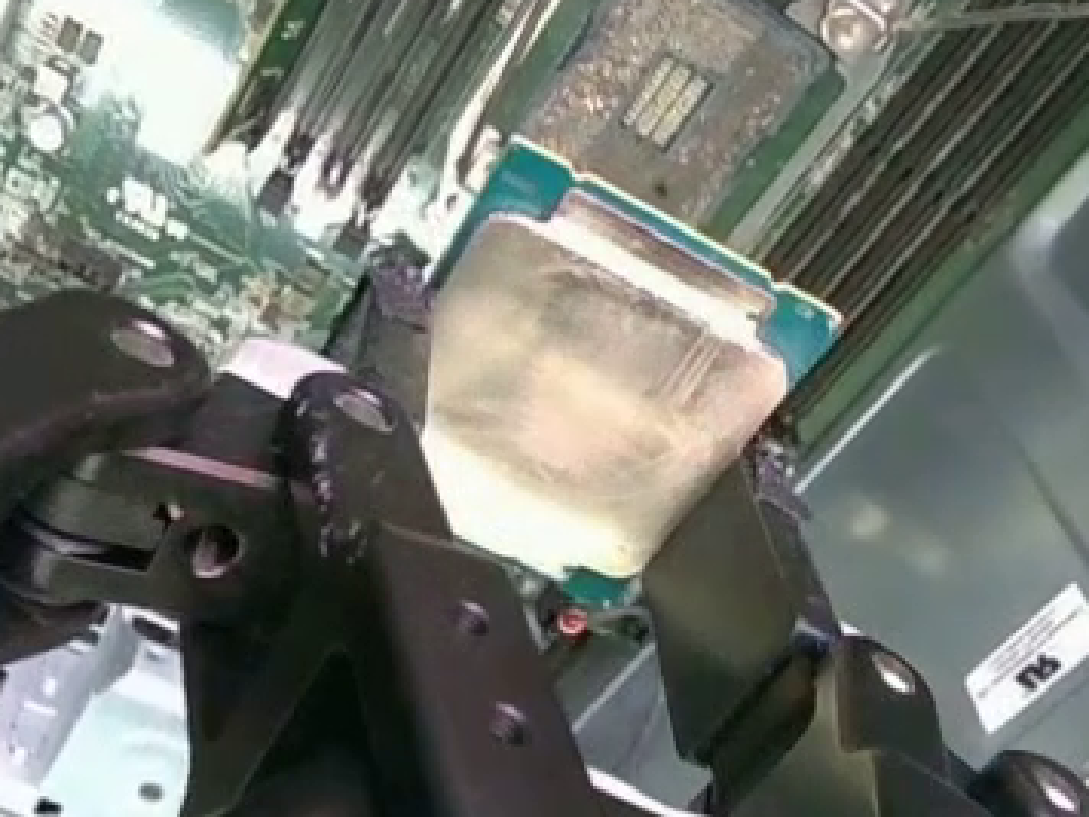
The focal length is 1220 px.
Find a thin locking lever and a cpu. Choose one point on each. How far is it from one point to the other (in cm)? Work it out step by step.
Thin locking lever: pixel (1044, 10), depth ~ 26.3 cm
Cpu: pixel (601, 399), depth ~ 14.5 cm
Difference across the image ~ 14.4 cm
Depth difference = 26.3 - 14.5 = 11.8 cm
Total distance = sqrt(difference across the image**2 + depth difference**2) = sqrt(14.4**2 + 11.8**2) = 18.6 cm
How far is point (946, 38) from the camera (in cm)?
27.0
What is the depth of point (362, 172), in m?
0.29
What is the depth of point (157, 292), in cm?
31.1
